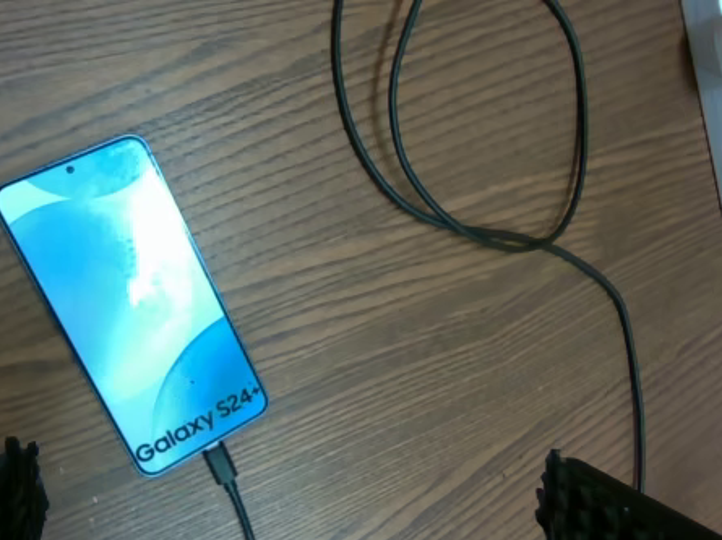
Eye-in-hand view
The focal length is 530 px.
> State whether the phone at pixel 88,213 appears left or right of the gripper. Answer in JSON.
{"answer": "left"}
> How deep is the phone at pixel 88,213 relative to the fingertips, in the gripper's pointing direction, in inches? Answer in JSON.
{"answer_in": 6.6}
